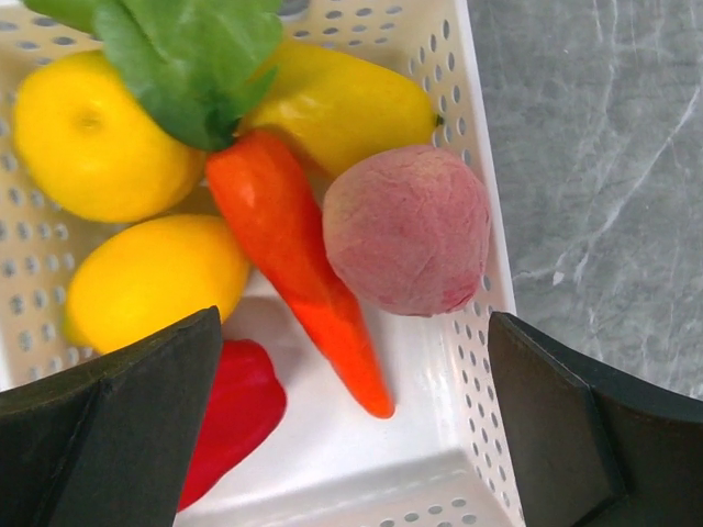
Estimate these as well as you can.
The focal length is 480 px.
So is the white basket located at (346, 469) left of the fingers, or right of them?
Answer:
left
So is the yellow lemon-shaped fruit located at (107, 165) left of the fingers, or right of them?
Answer:
left
So is the carrot located at (259, 186) left of the fingers, or right of them?
Answer:
left
So is the red pepper located at (246, 406) left of the fingers, or right of them?
Answer:
left
Along the approach vector, what's the offset from the TCP to the red pepper located at (246, 406) in inches? Just the number.
Answer:
0.3
